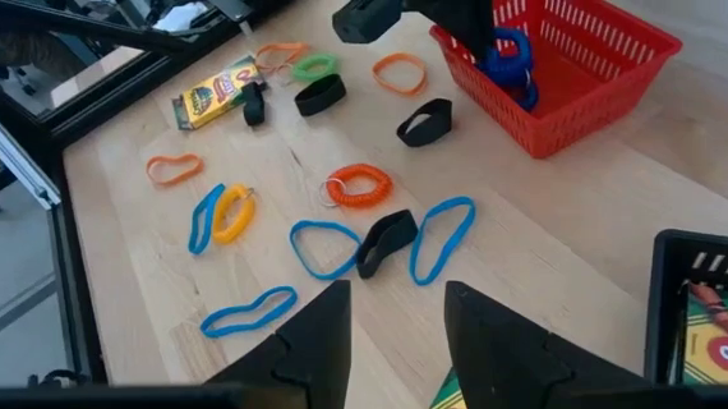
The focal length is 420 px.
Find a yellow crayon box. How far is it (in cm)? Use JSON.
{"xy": [211, 97], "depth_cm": 48.9}
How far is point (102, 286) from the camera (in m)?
0.387
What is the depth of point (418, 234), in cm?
31.1
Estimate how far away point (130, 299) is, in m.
0.368
